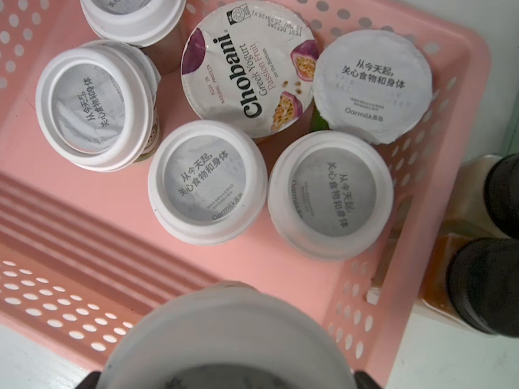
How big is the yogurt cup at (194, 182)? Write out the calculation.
Real size ≈ 6.8 cm
Edges: (148, 182), (267, 182)
Size in pixels = 267 - 148 = 119 px
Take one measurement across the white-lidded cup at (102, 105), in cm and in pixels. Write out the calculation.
Real size ≈ 6.9 cm
Edges: (36, 107), (154, 105)
Size in pixels = √((154 - 36)² + (107 - 105)²) = 118 px
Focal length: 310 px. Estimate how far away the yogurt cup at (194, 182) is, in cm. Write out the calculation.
Distance = focal length · real size / size in pixels = 310 · 6.8 / 119 = 17.7 cm
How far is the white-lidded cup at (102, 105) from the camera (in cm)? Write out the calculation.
Distance = focal length · real size / size in pixels = 310 · 6.9 / 118 = 18.1 cm
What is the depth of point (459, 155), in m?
0.164
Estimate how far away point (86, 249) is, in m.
0.250
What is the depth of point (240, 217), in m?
0.170
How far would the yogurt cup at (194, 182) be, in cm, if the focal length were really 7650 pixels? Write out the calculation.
Distance = focal length · real size / size in pixels = 7650 · 6.8 / 119 = 437.1 cm
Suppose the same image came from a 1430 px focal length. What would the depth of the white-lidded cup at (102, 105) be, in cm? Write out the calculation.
Distance = focal length · real size / size in pixels = 1430 · 6.9 / 118 = 83.6 cm
